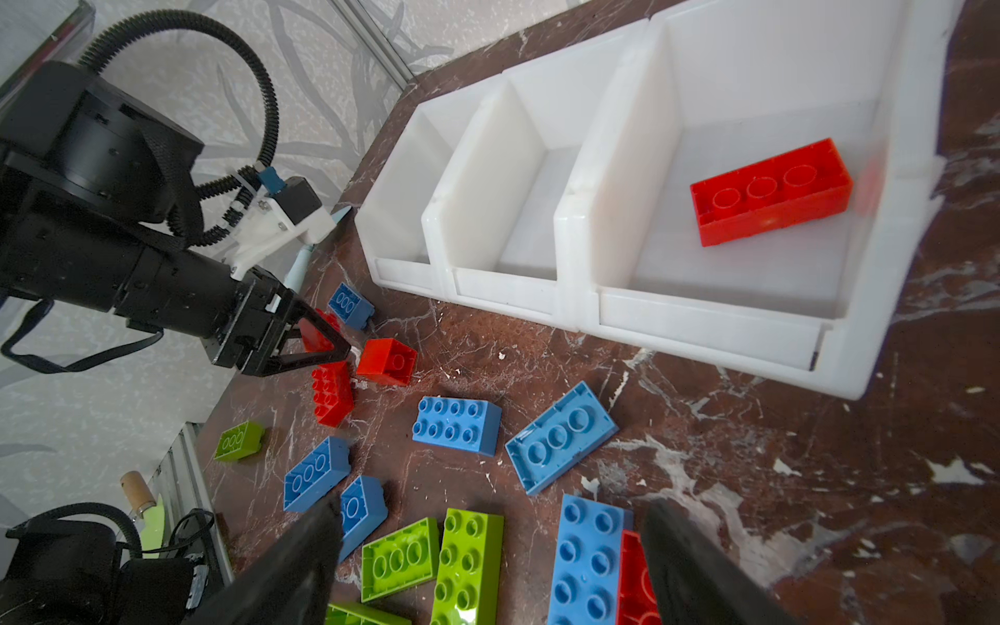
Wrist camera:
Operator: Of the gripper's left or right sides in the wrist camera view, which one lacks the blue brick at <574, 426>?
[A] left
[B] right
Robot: A
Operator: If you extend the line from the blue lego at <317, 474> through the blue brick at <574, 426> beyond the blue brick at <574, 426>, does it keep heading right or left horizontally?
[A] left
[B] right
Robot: B
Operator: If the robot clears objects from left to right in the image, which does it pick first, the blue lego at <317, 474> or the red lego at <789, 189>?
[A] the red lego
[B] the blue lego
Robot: B
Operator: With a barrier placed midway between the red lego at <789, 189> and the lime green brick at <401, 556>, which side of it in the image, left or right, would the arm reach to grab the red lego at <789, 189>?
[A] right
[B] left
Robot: A
